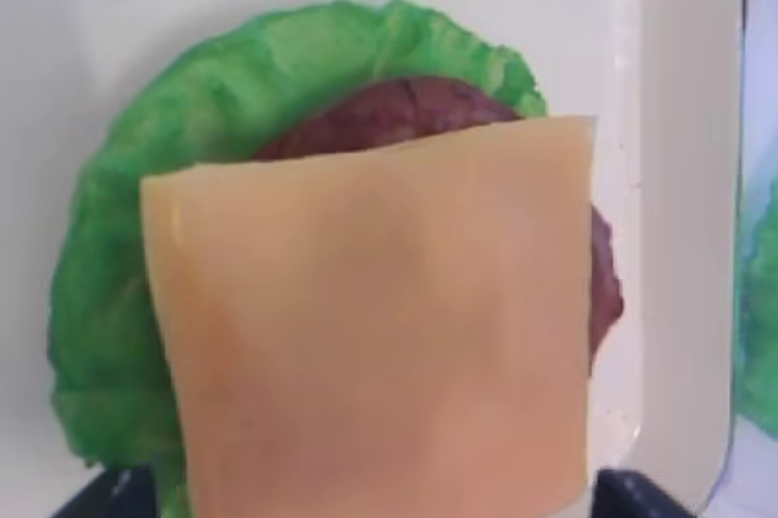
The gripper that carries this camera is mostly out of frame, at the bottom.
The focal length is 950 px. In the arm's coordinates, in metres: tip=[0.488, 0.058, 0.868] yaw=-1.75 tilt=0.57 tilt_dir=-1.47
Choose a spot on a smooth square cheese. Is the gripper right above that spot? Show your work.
Smooth square cheese: at (379, 369)
Where the gripper would land: (258, 423)
Error right in the image ≈ 0.021 m
Error up in the image ≈ 0.005 m
Image right, in the arm's axes = (cos(yaw), sin(yaw)) = (cos(-1.75), sin(-1.75)) = (-0.178, -0.984)
Image up, in the arm's axes = (-sin(yaw), cos(yaw)) = (0.984, -0.178)
Move = error right * image right + error up * image up = 0.021 * (-0.178, -0.984) + 0.005 * (0.984, -0.178) = (0.001, -0.022) m
Target = tip + move = (0.488, 0.058) + (0.001, -0.022) = (0.489, 0.036) m
Distance to move = sqrt(0.001^2 + (-0.022)^2) = 0.022 m
Lined up (within 0.02 m)? 0.022 >= 0.02, so no
